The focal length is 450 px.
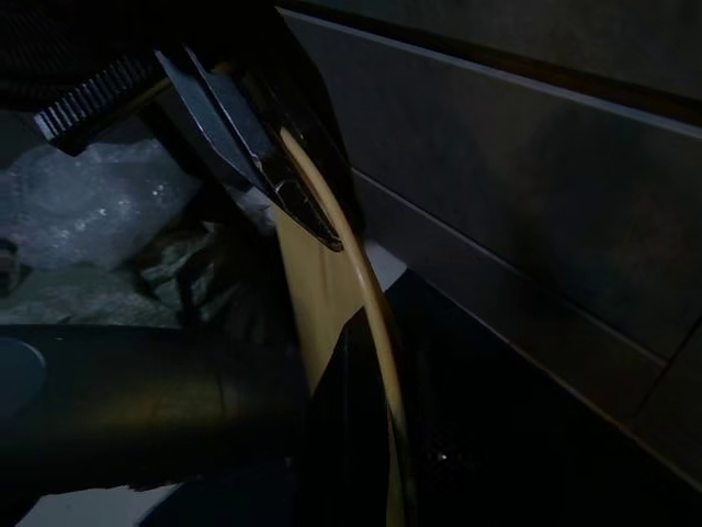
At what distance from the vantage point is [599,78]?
0.214 metres

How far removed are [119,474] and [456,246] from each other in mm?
364

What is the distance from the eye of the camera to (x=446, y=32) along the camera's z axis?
0.273 m

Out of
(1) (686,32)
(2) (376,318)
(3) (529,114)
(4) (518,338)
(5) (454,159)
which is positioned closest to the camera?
(2) (376,318)

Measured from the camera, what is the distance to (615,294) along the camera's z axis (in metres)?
0.319

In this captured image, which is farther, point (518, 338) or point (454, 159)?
point (518, 338)

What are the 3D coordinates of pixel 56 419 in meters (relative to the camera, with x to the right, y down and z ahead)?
(-0.156, 0.087, 0.234)

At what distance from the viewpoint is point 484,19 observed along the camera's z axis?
9.60 inches

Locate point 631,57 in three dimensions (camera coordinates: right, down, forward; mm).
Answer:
(126, -89, 196)

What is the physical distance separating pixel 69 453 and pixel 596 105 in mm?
335

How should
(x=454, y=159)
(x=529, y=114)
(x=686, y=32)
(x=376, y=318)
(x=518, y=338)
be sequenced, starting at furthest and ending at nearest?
(x=518, y=338)
(x=454, y=159)
(x=529, y=114)
(x=686, y=32)
(x=376, y=318)

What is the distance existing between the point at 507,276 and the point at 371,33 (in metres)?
0.258

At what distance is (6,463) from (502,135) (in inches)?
13.49

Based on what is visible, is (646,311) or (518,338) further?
(518,338)

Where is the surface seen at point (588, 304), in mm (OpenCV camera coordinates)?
(195, 39, 357)

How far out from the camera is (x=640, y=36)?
7.34 inches

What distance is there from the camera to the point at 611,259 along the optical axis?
11.66 inches

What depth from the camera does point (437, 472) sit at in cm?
6.5

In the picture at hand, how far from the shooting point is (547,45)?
0.735 feet

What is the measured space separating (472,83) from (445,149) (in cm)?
8.1

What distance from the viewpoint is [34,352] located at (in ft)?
0.793

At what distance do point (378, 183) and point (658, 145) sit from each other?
13.25 inches

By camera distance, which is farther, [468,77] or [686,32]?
[468,77]
